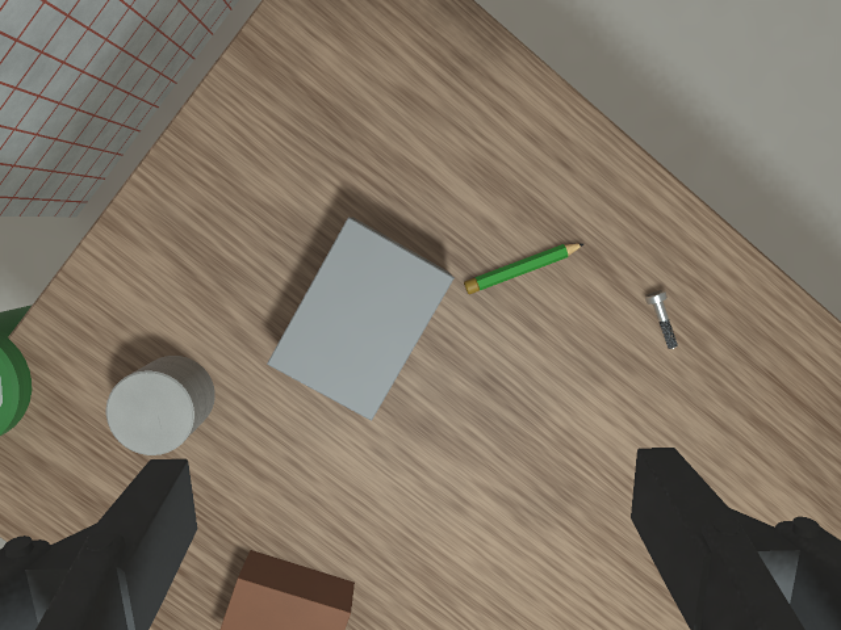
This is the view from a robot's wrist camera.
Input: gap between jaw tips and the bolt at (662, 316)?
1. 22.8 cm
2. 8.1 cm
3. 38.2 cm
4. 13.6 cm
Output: 3. 38.2 cm
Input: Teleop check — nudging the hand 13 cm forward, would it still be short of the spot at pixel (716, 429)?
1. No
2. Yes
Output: 2. Yes
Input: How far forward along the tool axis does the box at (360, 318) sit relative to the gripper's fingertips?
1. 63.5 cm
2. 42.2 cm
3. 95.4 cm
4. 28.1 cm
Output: 4. 28.1 cm
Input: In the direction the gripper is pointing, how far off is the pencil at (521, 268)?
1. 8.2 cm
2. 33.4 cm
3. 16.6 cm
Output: 2. 33.4 cm
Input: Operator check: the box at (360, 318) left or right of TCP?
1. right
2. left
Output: 2. left
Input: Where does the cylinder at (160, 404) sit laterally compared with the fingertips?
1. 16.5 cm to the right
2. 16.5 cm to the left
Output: 2. 16.5 cm to the left
